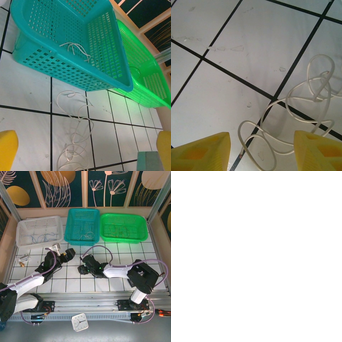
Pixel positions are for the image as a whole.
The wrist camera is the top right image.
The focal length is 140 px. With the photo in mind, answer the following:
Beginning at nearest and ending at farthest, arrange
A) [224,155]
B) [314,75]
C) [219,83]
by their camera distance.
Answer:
[224,155] → [314,75] → [219,83]

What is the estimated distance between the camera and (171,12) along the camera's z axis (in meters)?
0.203

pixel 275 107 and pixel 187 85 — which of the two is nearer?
pixel 275 107

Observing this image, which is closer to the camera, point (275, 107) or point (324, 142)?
point (324, 142)

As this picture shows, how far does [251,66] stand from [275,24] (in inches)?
2.17

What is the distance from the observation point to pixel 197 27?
0.183 meters

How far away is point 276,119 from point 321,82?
0.178 ft

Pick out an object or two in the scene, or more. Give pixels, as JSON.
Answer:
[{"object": "looped whitish cable", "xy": [311, 92]}]

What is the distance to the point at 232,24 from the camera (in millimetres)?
171

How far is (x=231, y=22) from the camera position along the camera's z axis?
0.172 meters

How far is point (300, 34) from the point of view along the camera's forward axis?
146mm

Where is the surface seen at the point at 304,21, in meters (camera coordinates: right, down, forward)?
(0.051, -0.068, 0.149)

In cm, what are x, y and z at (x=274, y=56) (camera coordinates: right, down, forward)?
(1.9, -3.1, 14.7)

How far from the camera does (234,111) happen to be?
142 mm

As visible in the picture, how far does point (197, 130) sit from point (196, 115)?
0.016 meters

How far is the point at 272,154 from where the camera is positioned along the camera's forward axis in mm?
123

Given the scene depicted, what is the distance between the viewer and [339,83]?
0.125 m
